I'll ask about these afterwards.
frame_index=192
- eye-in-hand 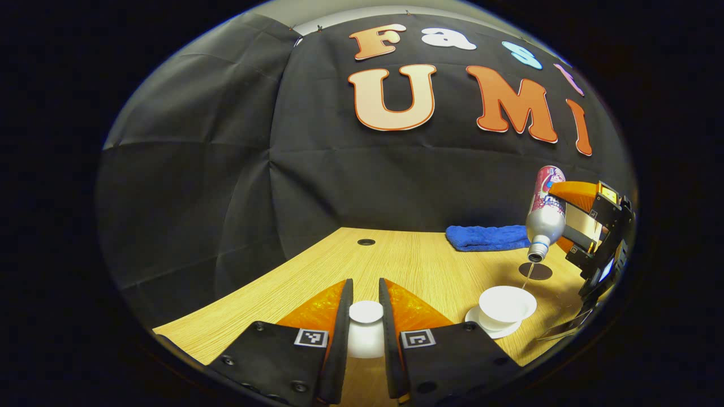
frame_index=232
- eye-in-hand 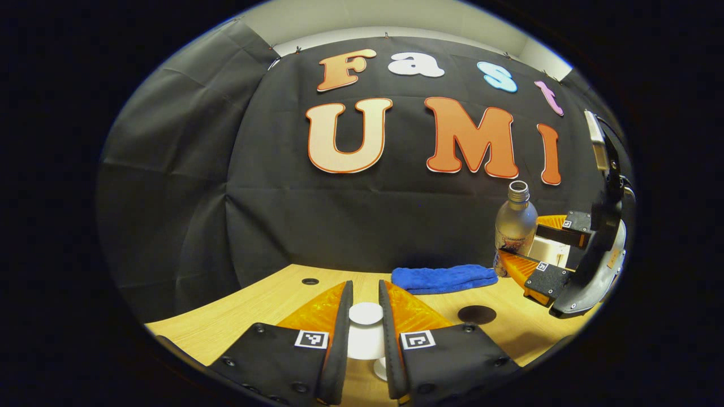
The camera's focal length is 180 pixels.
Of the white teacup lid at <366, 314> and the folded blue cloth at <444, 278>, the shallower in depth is the white teacup lid.
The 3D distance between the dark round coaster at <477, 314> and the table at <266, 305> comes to 501mm.
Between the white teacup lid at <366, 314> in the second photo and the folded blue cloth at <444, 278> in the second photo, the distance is 514mm.
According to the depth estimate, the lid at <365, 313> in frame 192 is 78mm from the camera.
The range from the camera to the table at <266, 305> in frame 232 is 332mm.
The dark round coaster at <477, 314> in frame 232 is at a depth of 284mm.
